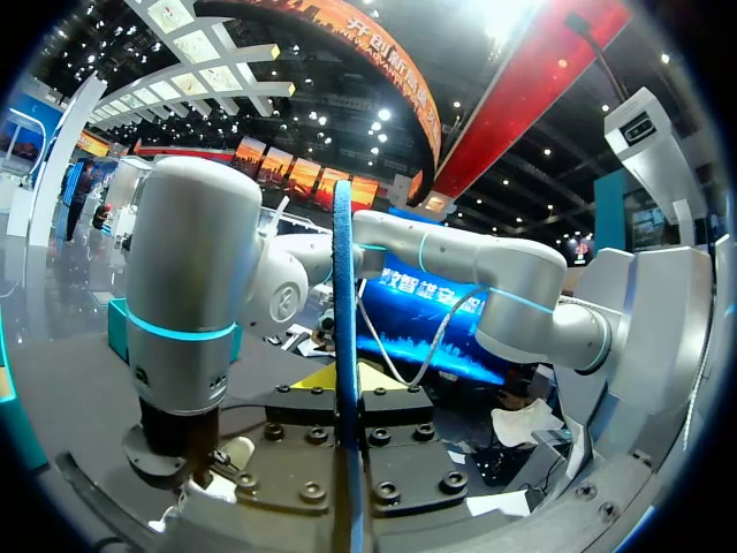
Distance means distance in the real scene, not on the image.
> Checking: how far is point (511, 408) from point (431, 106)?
It's about 519 cm.
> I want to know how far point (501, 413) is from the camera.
148 cm, roughly.
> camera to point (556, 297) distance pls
It's 28 cm away.
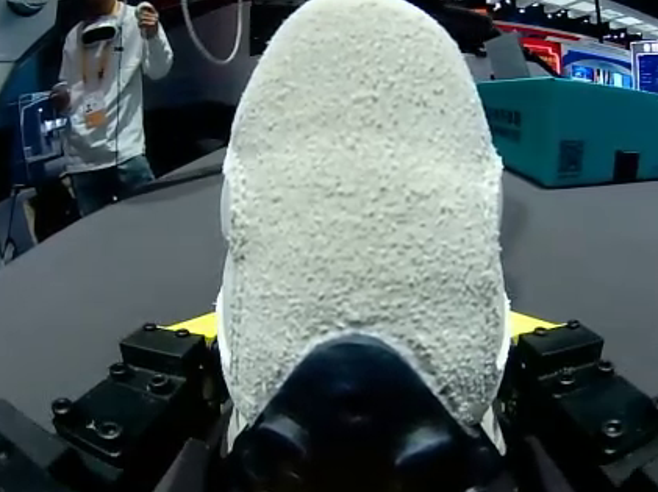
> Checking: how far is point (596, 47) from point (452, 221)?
It's about 787 cm.
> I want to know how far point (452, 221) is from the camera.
6 cm, roughly.
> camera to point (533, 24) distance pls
It's 467 cm away.
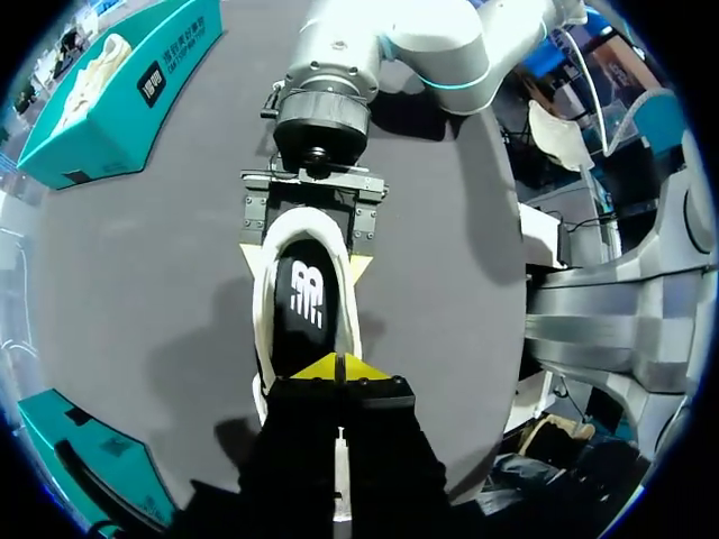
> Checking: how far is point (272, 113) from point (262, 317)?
It's about 19 cm.
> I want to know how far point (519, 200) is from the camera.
136 cm, roughly.
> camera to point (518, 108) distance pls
It's 154 cm away.
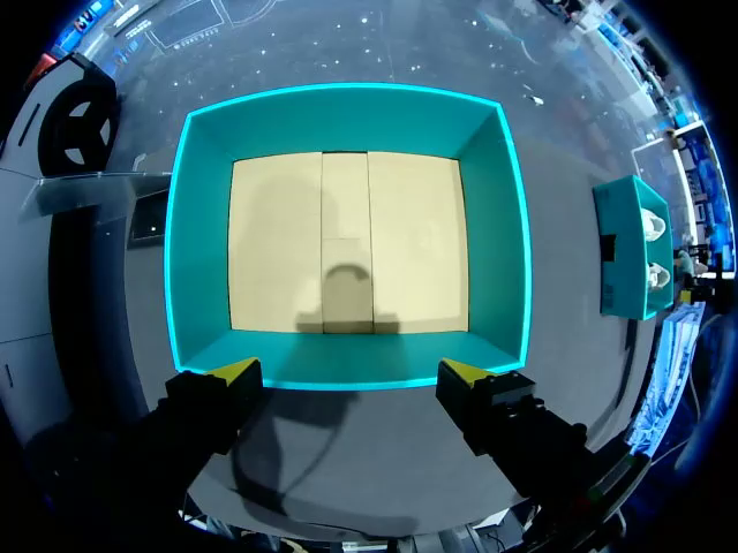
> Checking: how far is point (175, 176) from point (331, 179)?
It's about 21 cm.
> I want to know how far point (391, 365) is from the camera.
23 cm, roughly.
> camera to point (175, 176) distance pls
It's 19 cm away.
